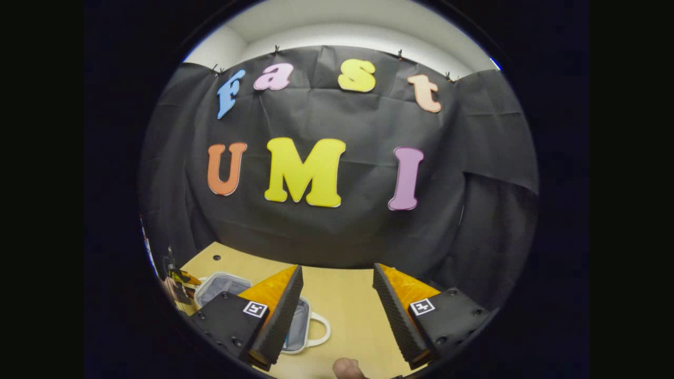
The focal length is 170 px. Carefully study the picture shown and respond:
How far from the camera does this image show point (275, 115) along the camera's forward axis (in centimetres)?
68.0

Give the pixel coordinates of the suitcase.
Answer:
[300, 329]

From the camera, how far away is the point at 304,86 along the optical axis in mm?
652

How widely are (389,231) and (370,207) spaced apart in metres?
0.168

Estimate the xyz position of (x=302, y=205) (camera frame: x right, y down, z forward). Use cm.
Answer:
(-14.4, -0.3, 75.9)

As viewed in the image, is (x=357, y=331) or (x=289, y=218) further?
(x=289, y=218)

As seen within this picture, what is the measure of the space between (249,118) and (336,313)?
107.3 centimetres

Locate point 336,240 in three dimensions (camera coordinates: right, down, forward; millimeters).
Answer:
(6, 186, 788)

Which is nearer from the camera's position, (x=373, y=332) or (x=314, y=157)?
(x=373, y=332)

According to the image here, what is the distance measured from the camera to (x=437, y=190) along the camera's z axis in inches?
30.46

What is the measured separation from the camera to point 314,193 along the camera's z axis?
0.744 meters

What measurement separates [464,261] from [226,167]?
148.8cm

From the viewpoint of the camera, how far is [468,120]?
0.688m

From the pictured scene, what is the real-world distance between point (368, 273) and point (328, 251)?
0.786 feet

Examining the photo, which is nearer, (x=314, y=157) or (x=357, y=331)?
(x=357, y=331)

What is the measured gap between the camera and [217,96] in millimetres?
665

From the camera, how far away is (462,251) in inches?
31.85

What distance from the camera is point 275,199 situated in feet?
2.454
